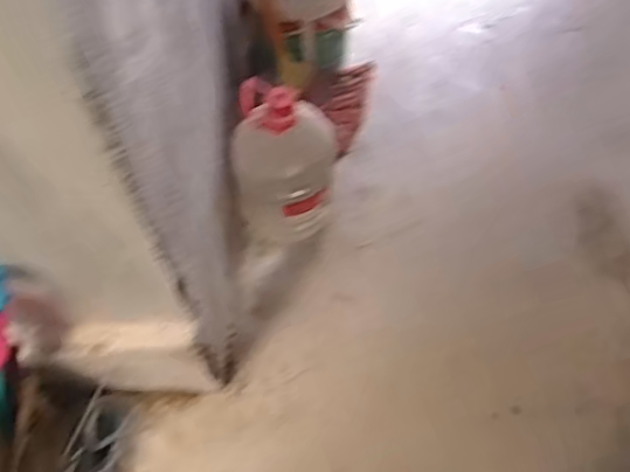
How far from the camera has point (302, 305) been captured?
5.128ft

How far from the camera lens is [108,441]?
129.6 cm

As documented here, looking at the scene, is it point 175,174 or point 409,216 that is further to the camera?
point 409,216

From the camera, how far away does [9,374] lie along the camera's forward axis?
3.853 ft

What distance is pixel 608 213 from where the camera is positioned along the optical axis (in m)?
1.719

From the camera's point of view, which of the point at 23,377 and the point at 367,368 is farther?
the point at 367,368

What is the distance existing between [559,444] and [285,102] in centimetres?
89.6

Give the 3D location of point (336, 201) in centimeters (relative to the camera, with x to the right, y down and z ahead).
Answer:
(5.5, -9.2, 179.5)

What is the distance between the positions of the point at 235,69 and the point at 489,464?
3.831ft

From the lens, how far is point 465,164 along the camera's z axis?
176.1 centimetres

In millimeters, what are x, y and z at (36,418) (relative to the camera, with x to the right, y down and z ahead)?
(-506, 333, 1204)

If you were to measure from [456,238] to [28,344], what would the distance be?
3.335ft

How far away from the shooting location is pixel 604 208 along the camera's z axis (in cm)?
171.7

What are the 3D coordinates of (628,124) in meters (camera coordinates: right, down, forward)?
(0.974, -0.349, 2.138)

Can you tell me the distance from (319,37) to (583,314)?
978 mm

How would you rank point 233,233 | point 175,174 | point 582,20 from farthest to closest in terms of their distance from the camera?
1. point 582,20
2. point 233,233
3. point 175,174

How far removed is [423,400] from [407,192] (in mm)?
552

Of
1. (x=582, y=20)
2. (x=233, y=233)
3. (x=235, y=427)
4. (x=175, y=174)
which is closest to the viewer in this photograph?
(x=175, y=174)

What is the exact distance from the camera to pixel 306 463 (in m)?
1.367

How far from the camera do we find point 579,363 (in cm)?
150.5

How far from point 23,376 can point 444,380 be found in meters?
0.854

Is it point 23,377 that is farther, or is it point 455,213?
point 455,213

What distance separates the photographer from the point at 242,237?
167.9cm
